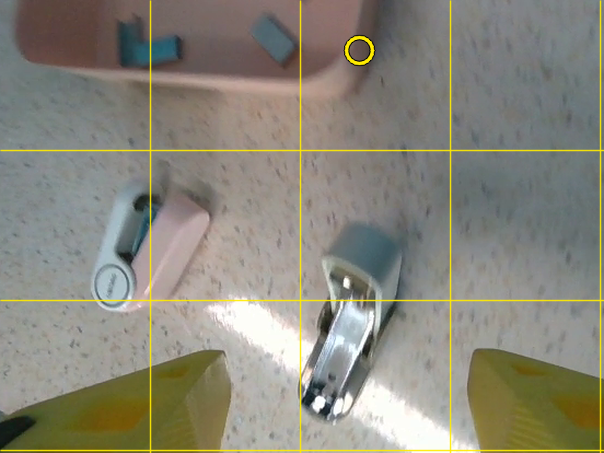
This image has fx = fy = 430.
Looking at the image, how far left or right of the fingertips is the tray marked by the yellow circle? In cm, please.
Right by 0.5 cm.
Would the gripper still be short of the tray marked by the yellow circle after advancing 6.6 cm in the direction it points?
Yes.
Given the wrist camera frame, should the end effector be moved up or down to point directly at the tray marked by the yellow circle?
Up.
